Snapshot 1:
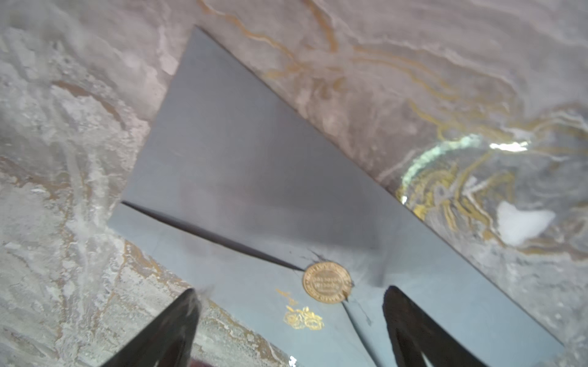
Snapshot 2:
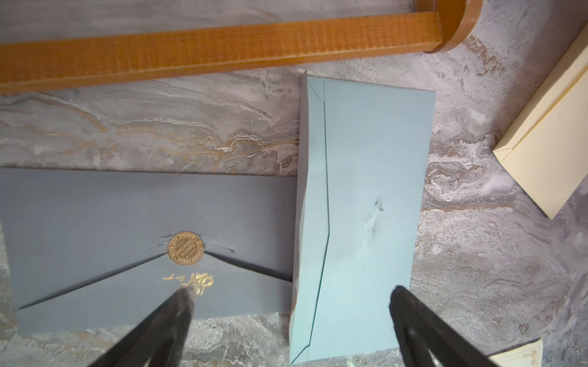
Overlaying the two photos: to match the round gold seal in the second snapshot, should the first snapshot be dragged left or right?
left
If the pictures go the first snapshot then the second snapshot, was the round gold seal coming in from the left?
no
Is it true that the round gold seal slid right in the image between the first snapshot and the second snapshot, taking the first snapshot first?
no
